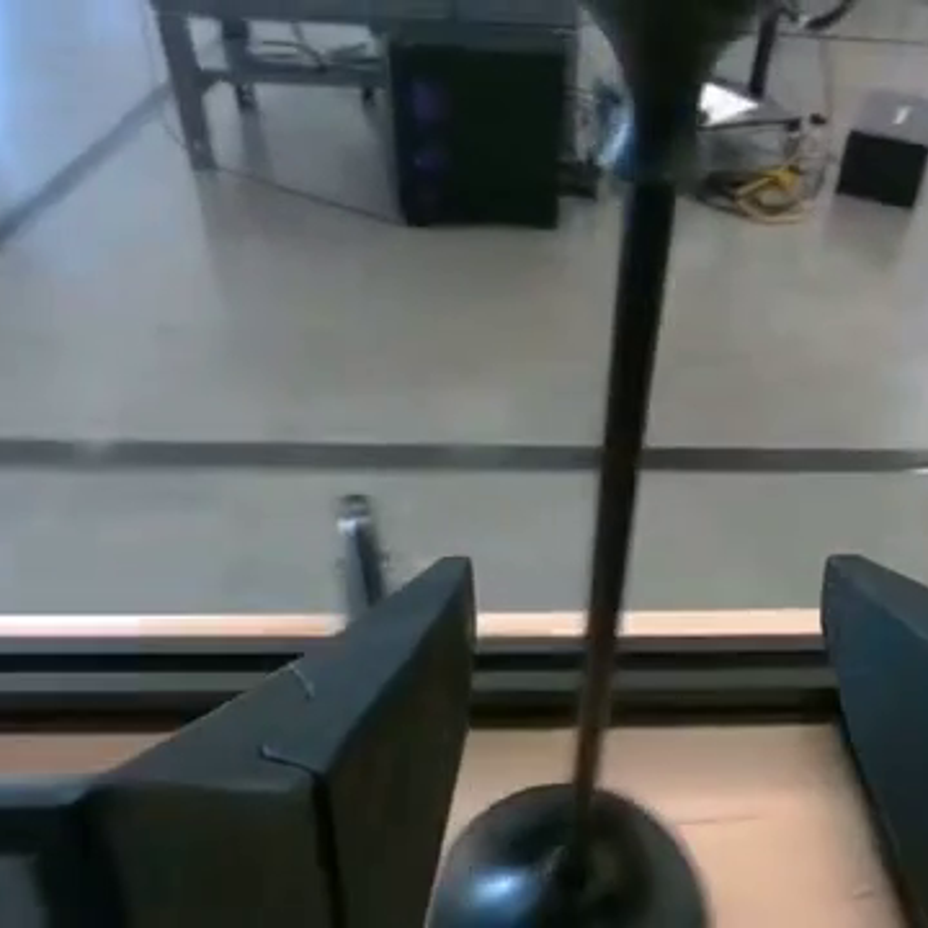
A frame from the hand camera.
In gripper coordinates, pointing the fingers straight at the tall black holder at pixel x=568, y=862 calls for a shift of 1.5cm left and 9.3cm down.
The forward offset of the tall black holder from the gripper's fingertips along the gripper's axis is 4.6cm.
